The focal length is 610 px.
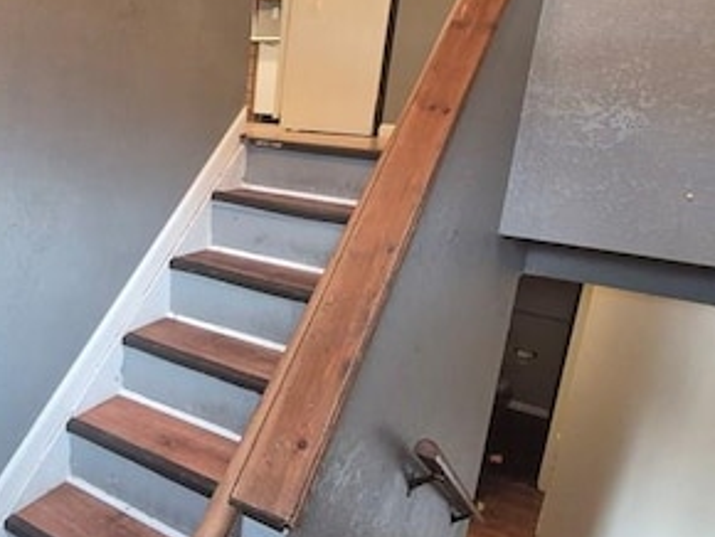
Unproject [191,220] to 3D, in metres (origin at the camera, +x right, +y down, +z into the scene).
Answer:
(-0.59, -0.17, 2.02)

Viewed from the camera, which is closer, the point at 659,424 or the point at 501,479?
the point at 659,424

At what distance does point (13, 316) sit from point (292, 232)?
3.03 feet

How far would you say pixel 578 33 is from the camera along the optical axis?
181 cm

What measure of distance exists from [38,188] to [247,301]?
2.35 feet

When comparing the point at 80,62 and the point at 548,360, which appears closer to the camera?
the point at 80,62

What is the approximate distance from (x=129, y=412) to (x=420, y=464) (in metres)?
0.87

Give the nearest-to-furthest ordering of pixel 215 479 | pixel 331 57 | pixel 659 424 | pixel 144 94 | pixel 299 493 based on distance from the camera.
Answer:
pixel 299 493 → pixel 215 479 → pixel 144 94 → pixel 331 57 → pixel 659 424

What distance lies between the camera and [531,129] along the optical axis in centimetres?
188

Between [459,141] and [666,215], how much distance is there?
81cm

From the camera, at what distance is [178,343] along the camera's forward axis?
1.78 meters

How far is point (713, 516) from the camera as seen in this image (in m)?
4.21

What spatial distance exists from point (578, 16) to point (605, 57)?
0.13 metres

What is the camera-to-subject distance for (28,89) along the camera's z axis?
52.9 inches

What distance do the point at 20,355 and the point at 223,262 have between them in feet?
2.38

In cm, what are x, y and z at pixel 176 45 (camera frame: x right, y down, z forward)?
(-58, -70, 184)

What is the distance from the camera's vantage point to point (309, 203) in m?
2.07

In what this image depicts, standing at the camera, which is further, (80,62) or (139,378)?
(139,378)

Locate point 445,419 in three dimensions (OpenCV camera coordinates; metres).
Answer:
(0.20, 0.39, 1.70)

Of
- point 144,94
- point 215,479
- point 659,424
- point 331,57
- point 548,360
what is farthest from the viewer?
point 548,360

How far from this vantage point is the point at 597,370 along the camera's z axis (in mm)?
4262

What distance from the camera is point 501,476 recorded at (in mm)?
6104

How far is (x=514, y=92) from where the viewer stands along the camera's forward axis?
5.66ft
